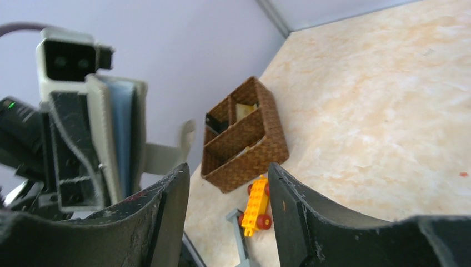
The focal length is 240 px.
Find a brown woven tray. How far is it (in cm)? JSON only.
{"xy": [228, 169], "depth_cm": 51.5}
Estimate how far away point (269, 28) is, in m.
0.844
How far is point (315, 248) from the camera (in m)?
0.066
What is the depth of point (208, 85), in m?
0.769
